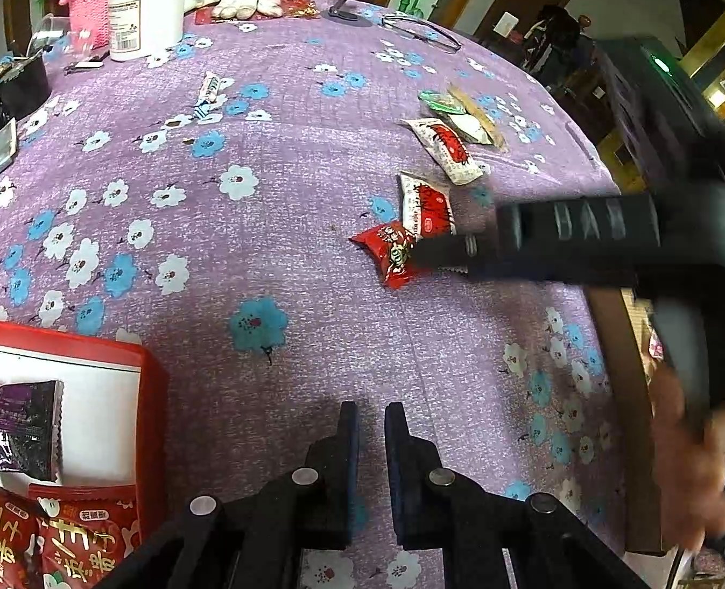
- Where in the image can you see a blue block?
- The camera can't see the blue block from here.
